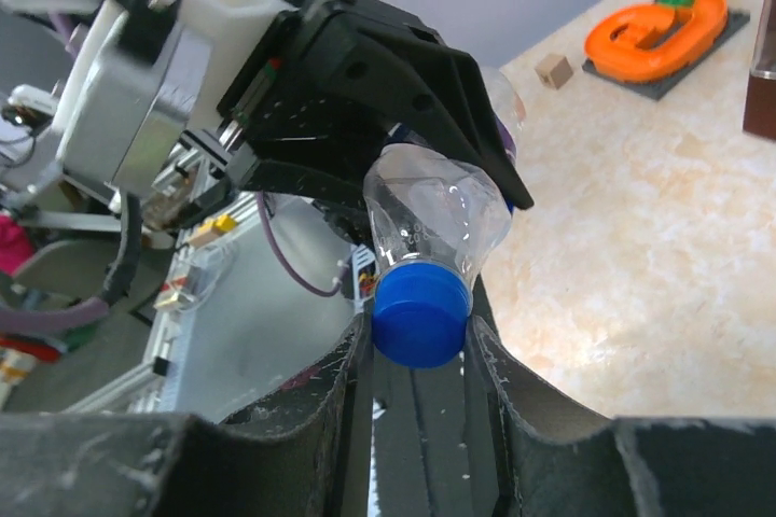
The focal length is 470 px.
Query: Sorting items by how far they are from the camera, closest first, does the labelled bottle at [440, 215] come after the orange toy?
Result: No.
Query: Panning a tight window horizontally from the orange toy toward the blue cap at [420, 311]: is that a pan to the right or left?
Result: Left.
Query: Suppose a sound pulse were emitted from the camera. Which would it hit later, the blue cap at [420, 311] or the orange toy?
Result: The orange toy.
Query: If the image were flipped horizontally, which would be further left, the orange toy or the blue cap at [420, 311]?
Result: The orange toy.
